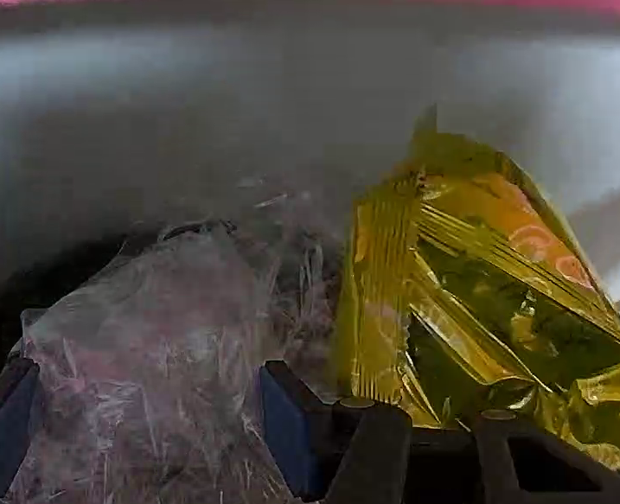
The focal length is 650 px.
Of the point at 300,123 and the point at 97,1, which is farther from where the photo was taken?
the point at 300,123

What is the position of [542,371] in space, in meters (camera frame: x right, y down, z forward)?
(0.066, 0.033, 0.171)

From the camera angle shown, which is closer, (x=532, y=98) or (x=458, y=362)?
(x=458, y=362)

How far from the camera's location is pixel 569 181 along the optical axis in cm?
42.8

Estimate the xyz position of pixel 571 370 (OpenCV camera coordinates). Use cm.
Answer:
(7.6, 3.3, 17.3)

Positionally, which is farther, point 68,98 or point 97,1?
point 68,98

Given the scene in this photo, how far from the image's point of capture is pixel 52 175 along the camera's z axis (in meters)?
0.316

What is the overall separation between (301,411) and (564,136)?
32.7 centimetres

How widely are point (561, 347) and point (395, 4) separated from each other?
16.3 centimetres

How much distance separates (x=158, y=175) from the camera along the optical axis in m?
0.333

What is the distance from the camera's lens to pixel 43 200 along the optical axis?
1.089 ft

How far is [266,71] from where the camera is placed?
28.4cm

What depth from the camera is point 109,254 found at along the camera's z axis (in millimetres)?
330

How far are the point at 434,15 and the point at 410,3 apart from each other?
0.015 metres

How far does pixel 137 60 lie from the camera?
0.857ft

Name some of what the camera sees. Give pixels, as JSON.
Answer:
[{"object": "crumpled clear plastic wrap", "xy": [157, 372]}, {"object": "shiny yellow foil wrapper", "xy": [477, 304]}]

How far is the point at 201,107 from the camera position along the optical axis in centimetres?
29.5

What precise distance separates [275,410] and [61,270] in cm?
23.4
